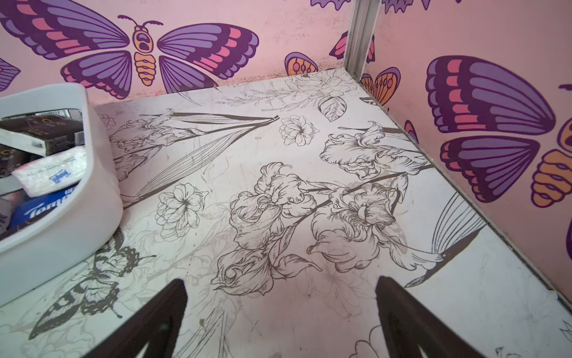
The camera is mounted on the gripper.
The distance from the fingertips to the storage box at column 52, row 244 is 18.1 cm.
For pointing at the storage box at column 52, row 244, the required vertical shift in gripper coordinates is down.
